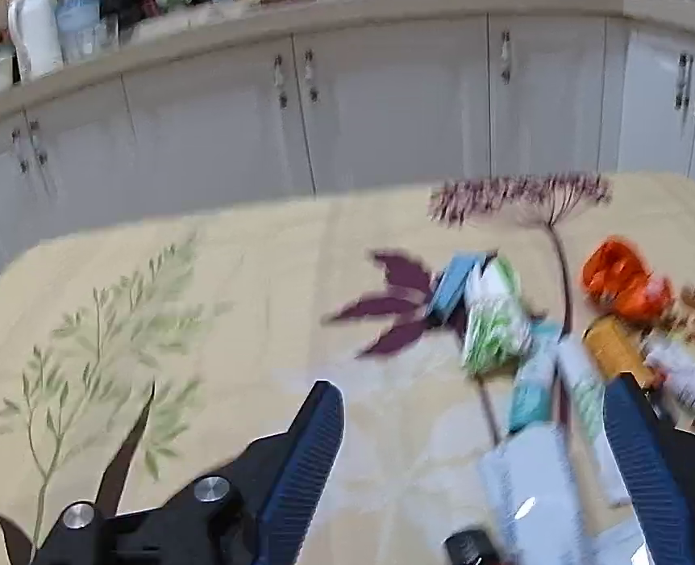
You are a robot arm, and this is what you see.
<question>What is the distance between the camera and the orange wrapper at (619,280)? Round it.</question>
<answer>25 cm</answer>
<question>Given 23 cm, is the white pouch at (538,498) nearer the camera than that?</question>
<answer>yes</answer>
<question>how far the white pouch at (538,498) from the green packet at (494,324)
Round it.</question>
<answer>11 cm</answer>
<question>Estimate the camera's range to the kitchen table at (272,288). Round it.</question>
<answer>36 cm</answer>
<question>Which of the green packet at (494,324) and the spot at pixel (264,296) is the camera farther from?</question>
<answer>the spot at pixel (264,296)</answer>
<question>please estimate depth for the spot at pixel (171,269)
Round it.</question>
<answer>42 cm</answer>
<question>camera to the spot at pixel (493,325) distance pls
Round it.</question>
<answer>25 cm</answer>
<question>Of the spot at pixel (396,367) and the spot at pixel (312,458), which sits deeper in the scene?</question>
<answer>the spot at pixel (396,367)</answer>
